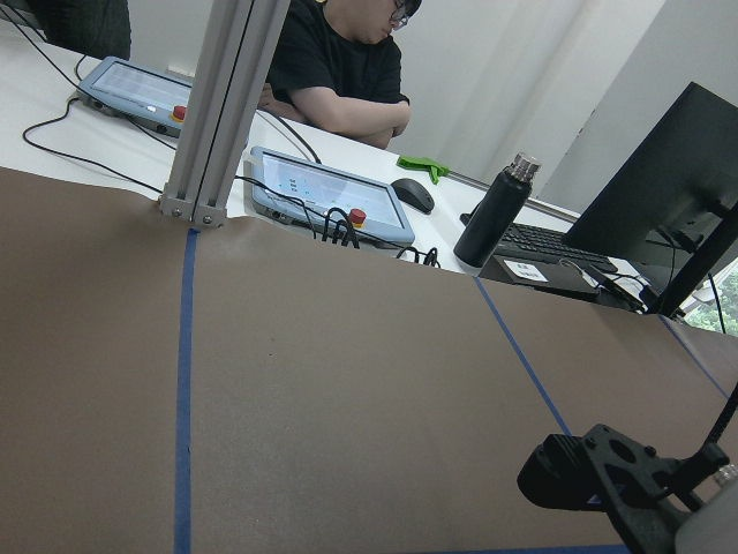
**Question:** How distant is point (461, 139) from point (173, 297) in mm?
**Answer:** Estimated: 2468 mm.

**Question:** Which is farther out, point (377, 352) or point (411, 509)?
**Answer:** Point (377, 352).

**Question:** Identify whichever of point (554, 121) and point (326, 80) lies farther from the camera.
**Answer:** That would be point (554, 121).

